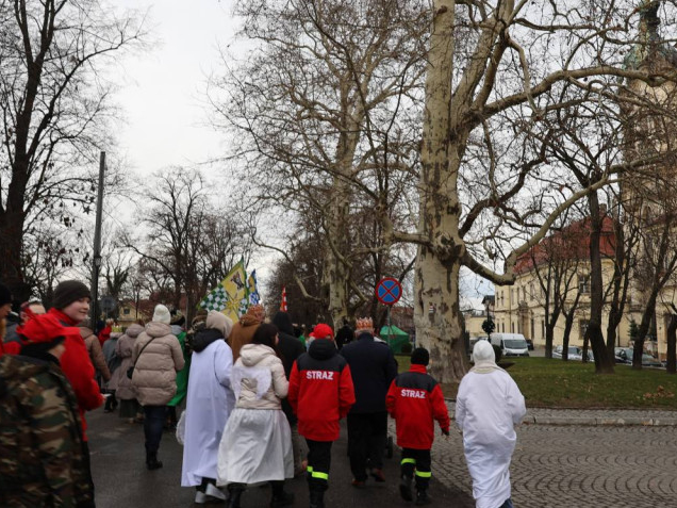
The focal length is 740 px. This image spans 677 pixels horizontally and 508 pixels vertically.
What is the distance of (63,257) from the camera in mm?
22570

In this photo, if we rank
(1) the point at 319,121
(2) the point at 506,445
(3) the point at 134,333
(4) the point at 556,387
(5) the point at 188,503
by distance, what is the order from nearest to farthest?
(2) the point at 506,445 → (5) the point at 188,503 → (3) the point at 134,333 → (4) the point at 556,387 → (1) the point at 319,121

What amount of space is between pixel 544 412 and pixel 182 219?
1424 inches

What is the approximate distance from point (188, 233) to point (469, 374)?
4197 centimetres

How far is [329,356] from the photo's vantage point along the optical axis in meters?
7.68

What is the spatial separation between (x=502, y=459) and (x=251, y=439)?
2413 millimetres

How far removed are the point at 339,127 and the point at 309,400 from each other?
792 inches

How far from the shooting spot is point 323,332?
26.5 feet

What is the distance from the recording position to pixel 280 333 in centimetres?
1001

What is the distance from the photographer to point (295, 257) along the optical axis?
46.0 meters

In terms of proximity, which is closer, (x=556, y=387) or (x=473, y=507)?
(x=473, y=507)

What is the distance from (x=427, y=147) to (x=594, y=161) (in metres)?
4.57

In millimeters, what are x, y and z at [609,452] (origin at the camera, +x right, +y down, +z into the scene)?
(4239, 3093, 11431)

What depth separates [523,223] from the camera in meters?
16.9

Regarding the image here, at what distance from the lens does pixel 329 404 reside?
7.51 meters

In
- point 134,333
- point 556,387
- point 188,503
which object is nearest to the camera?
point 188,503

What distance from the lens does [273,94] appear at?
79.5 ft

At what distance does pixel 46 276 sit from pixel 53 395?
98.7ft

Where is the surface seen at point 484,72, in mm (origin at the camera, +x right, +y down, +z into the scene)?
(3747, -4628, 18454)

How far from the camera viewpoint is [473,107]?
18.2 metres

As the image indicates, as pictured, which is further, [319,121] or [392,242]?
[319,121]

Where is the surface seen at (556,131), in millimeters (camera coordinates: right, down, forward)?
(4664, -2619, 15412)

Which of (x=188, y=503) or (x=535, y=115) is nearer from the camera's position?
(x=188, y=503)
